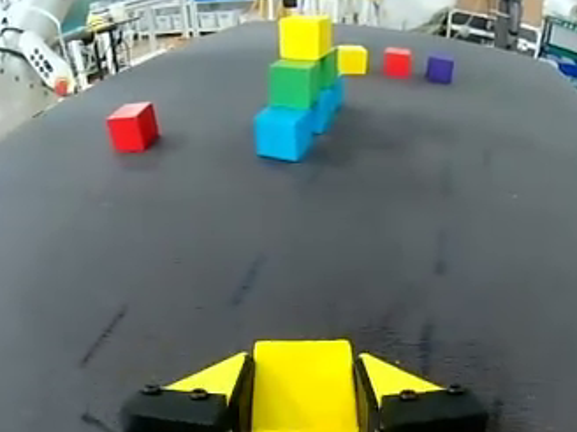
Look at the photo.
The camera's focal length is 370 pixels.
The depth of the spot at x=442, y=302 is 15 centimetres.
In camera coordinates, the spot at x=461, y=9 has a depth of 311 centimetres.
The distance between the lens and the yellow cube at x=301, y=396 is 9 centimetres.
The estimated depth of the spot at x=375, y=325 from the camera is 14 centimetres.
The camera is separated from the spot at x=32, y=376 by 12 centimetres.
Of the two, the spot at x=150, y=211 and the spot at x=511, y=120, the farther is the spot at x=511, y=120.
